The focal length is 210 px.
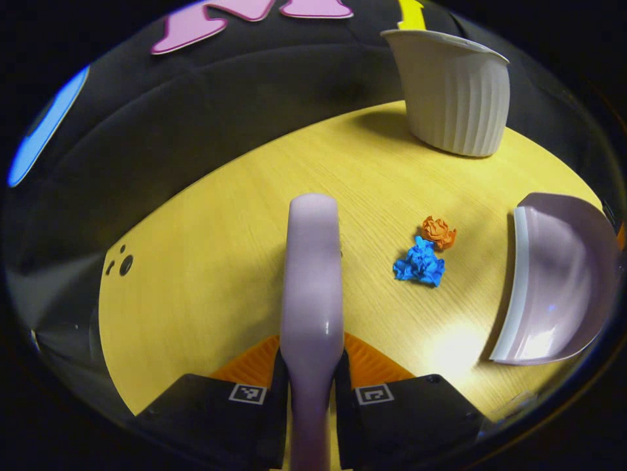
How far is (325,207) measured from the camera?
145 millimetres

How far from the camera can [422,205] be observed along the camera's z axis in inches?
8.50

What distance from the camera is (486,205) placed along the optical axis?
197mm

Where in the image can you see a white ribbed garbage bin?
[452, 97]

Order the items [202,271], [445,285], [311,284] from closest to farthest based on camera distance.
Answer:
1. [311,284]
2. [445,285]
3. [202,271]

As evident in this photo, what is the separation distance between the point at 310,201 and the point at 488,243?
20.2 cm

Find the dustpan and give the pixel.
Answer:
(556,288)

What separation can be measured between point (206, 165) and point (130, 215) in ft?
0.671

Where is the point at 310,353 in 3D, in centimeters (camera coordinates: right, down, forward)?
(-0.1, 7.1, 9.4)

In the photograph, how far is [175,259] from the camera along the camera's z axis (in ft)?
0.802

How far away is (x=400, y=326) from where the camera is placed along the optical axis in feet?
0.499

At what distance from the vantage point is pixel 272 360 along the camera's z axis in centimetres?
9.4

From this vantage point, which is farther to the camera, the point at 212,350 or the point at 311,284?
the point at 212,350

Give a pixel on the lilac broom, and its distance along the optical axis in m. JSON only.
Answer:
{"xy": [312, 275], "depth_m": 0.118}

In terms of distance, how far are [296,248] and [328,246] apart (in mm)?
20

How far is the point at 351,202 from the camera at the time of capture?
0.787 feet

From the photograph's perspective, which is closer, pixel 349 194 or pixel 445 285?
pixel 445 285

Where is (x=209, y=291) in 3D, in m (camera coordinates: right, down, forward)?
(-0.117, 0.071, 0.208)

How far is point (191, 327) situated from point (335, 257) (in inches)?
7.49

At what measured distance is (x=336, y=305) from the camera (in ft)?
0.365

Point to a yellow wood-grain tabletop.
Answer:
(230, 261)
